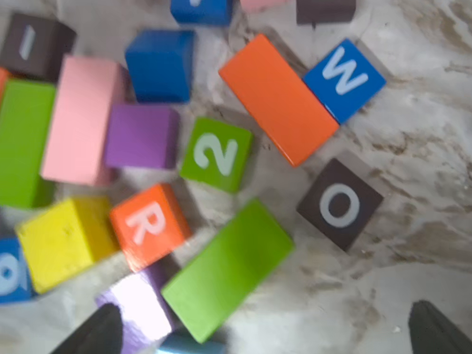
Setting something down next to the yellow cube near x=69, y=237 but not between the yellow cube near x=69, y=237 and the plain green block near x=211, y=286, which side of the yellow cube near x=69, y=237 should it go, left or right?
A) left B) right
A) left
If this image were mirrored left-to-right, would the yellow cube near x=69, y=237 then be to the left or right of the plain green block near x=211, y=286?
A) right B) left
A) right
